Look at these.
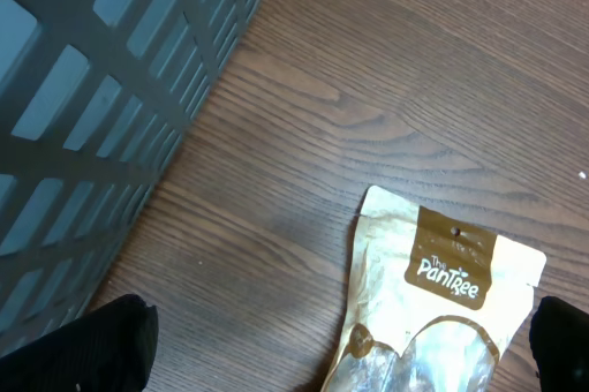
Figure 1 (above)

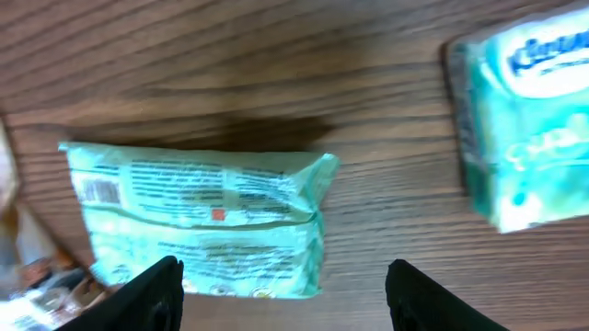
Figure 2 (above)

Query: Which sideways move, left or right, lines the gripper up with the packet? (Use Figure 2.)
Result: Left.
